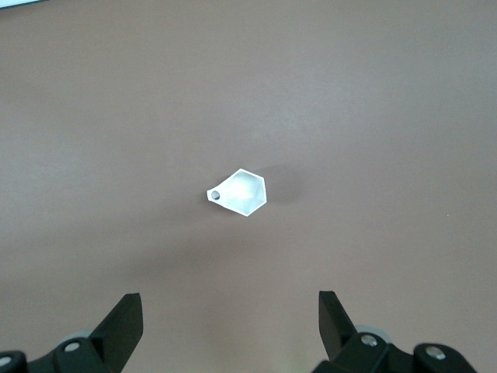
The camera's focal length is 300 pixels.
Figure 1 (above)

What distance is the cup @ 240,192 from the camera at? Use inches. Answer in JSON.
{"result_in": 24.7}
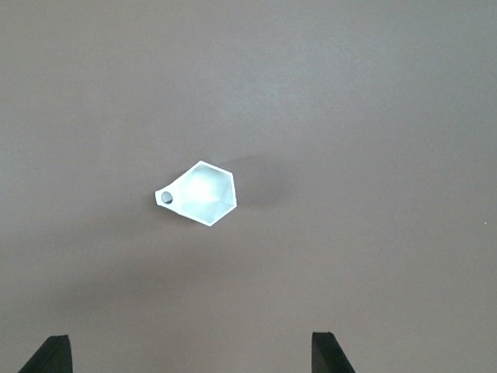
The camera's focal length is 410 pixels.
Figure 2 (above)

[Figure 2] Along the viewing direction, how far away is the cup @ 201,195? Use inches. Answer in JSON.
{"result_in": 24.3}
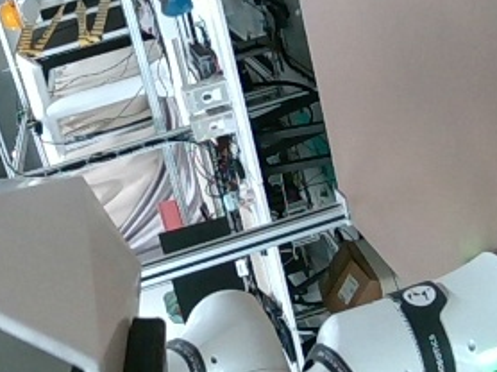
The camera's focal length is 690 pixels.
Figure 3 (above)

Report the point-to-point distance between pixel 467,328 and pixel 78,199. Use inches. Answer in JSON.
{"result_in": 30.5}
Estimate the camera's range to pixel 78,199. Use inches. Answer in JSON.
{"result_in": 6.7}
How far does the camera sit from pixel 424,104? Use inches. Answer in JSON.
{"result_in": 39.3}
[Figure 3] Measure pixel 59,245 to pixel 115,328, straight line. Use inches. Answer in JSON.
{"result_in": 0.9}
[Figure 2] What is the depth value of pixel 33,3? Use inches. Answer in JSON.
{"result_in": 22.9}
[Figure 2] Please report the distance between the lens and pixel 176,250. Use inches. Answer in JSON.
{"result_in": 25.3}
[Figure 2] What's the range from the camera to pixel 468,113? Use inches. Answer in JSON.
{"result_in": 24.9}
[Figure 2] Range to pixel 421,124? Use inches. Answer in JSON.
{"result_in": 24.9}
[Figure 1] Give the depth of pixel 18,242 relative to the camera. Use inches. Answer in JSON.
{"result_in": 26.2}
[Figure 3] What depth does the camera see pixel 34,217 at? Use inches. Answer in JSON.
{"result_in": 6.2}
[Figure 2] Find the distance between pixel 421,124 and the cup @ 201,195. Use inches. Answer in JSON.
{"result_in": 13.7}
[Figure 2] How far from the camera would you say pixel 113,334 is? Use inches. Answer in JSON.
{"result_in": 25.7}
